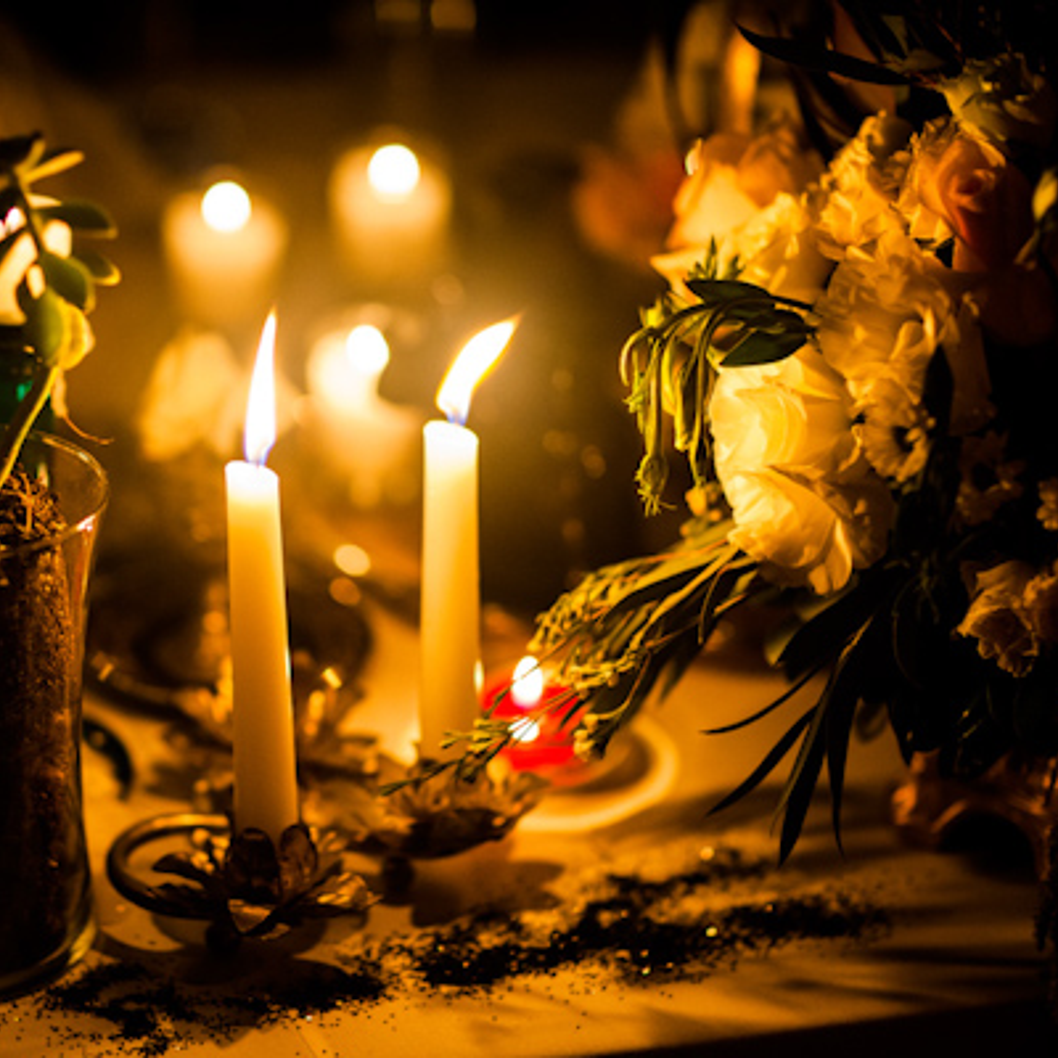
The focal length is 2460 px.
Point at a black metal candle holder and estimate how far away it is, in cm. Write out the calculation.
Location: (239, 876)
Edge pixels: (107, 860), (374, 895)
Apparent size = sqrt((374 - 107)**2 + (895 - 860)**2) = 269 px
Physical size ~ 9.6 cm
Distance from the camera = focal length * physical size / apparent size = 2460 * 9.6 / 269 = 87.8 cm
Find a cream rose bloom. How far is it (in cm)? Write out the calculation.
Location: (797, 472)
Edge pixels: (757, 366), (839, 588)
Apparent size = sqrt((839 - 757)**2 + (588 - 366)**2) = 237 px
Physical size ~ 7.9 cm
Distance from the camera = focal length * physical size / apparent size = 2460 * 7.9 / 237 = 82.0 cm
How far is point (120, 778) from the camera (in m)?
0.98
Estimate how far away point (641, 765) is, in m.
1.01
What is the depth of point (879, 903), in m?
0.93
